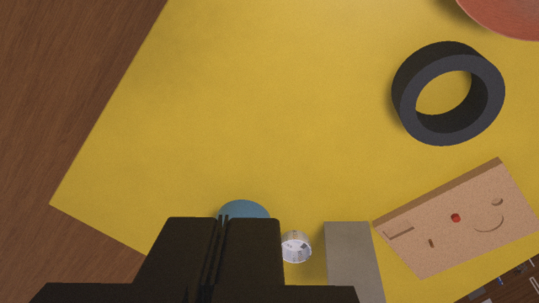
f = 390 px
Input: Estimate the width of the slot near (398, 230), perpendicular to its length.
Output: 2 centimeters
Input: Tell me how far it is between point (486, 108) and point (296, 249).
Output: 35 centimeters
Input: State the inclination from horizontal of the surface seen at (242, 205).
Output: 85°
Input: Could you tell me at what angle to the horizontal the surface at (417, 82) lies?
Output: 0°
